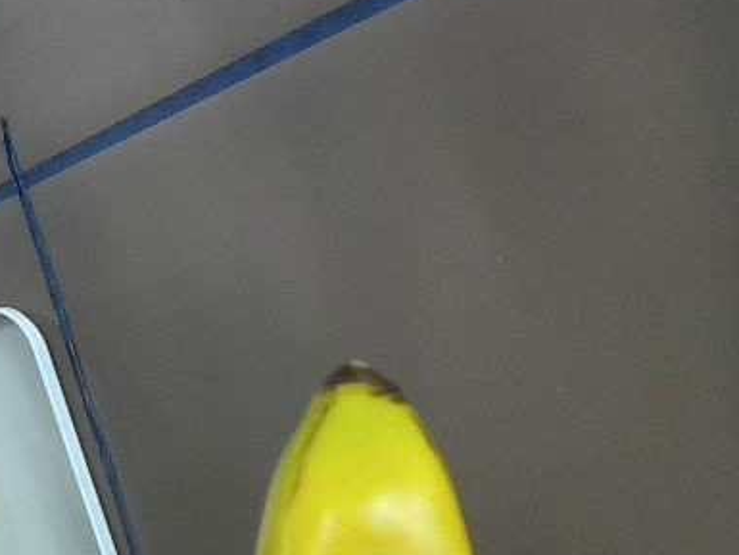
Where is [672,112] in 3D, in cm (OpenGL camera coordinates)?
(10.3, 5.6, -31.2)

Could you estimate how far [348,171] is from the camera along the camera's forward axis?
38.5 centimetres

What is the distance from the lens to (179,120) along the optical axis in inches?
16.90

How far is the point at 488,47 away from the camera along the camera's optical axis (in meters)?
0.34

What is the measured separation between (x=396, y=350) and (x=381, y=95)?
0.11 meters

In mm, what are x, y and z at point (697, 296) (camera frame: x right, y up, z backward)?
(113, -6, -321)

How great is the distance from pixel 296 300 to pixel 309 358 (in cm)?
2.8

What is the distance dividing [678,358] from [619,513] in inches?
2.68

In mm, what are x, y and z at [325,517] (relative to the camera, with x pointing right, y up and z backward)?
(-7, -36, -133)

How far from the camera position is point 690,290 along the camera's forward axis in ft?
1.06

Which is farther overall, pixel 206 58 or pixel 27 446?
pixel 27 446

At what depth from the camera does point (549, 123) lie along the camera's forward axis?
33.4 cm

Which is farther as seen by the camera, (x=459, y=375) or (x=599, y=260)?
(x=459, y=375)

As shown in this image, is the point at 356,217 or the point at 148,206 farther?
the point at 148,206

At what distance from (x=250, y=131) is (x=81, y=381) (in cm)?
20.2

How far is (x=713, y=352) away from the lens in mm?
323

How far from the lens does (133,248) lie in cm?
46.6

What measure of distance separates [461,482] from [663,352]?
106mm

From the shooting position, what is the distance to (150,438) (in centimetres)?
49.0

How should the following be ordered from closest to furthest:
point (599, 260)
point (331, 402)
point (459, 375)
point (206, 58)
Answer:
point (331, 402), point (599, 260), point (459, 375), point (206, 58)

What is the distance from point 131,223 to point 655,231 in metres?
0.27

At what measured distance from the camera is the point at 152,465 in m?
0.49

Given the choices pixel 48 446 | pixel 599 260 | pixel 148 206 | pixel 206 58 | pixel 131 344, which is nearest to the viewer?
pixel 599 260
